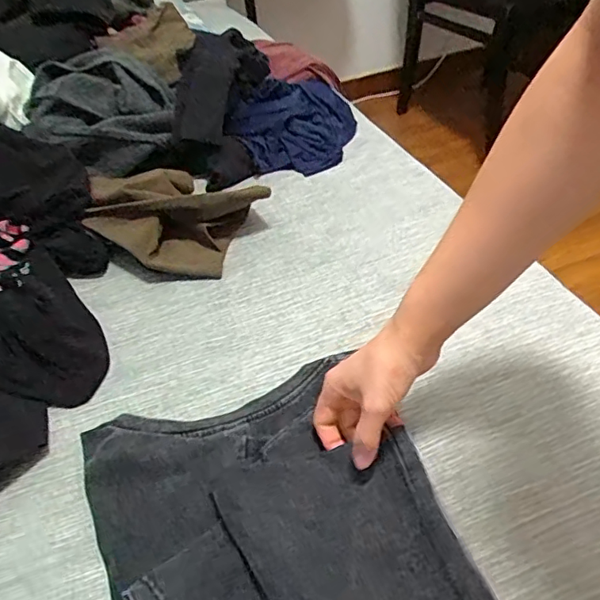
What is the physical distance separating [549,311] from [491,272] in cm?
24.3

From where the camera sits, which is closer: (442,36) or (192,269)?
(192,269)

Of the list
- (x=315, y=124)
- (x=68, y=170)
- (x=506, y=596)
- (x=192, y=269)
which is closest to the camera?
(x=506, y=596)

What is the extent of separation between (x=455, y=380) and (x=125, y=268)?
427 millimetres

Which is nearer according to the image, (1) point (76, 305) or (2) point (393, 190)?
(1) point (76, 305)

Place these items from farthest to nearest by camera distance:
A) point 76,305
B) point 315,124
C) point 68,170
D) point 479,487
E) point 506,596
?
point 315,124, point 68,170, point 76,305, point 479,487, point 506,596

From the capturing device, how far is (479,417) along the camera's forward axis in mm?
511

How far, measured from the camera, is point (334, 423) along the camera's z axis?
0.48 m

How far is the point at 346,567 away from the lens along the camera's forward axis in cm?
41.0

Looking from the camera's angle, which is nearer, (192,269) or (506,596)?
(506,596)

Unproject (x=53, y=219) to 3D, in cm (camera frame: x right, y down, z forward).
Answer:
(-32.1, -10.5, 73.4)

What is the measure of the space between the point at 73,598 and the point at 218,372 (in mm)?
235

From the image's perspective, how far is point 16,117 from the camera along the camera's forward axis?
3.007 feet

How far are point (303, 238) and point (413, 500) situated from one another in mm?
392

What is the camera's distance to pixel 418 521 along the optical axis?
433mm

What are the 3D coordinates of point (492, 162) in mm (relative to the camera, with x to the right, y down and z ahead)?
(128, -91, 375)

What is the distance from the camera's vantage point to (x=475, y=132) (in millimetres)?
1788

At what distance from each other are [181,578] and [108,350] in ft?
0.90

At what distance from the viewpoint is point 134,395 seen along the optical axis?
56.0cm

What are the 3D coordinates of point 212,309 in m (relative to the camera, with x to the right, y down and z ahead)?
(-0.102, 0.011, 0.650)

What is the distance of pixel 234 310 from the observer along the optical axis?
64.5 cm

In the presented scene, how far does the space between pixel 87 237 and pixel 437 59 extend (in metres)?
1.74

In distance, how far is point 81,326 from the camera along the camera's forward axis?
612 mm
